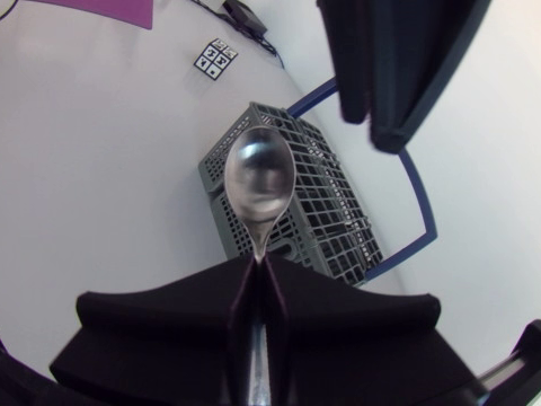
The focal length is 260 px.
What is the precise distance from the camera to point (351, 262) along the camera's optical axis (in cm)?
25.3

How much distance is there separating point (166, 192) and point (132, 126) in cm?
10.1

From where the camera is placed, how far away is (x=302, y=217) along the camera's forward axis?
0.223m

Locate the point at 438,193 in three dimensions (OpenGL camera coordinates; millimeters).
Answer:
(457, 20, -588)

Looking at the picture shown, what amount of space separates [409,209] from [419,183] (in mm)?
493

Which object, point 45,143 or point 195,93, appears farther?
point 195,93

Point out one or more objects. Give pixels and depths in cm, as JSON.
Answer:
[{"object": "spoon", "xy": [258, 179], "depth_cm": 9.9}, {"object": "basket", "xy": [300, 220], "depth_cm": 22.4}]

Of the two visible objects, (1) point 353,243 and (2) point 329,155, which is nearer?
(1) point 353,243

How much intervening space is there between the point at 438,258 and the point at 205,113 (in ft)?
2.231

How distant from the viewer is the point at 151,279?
0.218 metres

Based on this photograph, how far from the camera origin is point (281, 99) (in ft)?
2.221

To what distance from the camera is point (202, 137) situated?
369 millimetres

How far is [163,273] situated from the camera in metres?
0.231

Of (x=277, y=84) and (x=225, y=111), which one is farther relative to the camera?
(x=277, y=84)

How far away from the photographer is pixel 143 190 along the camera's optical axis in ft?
0.844

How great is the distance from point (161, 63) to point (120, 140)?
0.708 ft

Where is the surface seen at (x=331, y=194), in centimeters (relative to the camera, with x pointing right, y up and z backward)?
(6.9, 0.9, -28.4)

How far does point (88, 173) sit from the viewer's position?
214 millimetres
